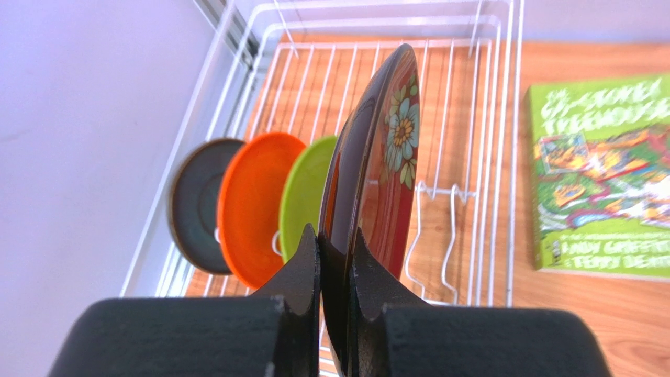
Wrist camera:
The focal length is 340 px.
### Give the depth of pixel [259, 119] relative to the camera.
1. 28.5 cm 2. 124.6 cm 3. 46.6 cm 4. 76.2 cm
3

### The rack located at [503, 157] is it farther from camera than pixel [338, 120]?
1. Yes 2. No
2

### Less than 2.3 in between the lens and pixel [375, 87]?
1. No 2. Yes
1

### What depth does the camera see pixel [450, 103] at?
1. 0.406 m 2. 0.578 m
1

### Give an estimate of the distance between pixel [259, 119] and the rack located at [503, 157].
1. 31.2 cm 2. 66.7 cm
1

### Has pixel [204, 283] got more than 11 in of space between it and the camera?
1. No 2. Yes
2

